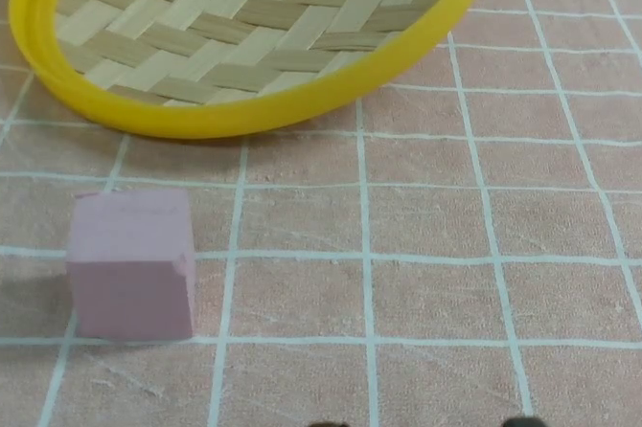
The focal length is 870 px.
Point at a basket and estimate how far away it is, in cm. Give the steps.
Location: (215, 16)
Opposite edges: (11, 19), (458, 19)
Apparent span = 458 - 11 = 447 px
Physical span ≈ 20.3 cm
Distance from the camera = focal length · physical span / apparent span = 870 · 20.3 / 447 = 39.5 cm
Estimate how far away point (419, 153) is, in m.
0.368
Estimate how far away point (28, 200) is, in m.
0.328
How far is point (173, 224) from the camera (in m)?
0.273
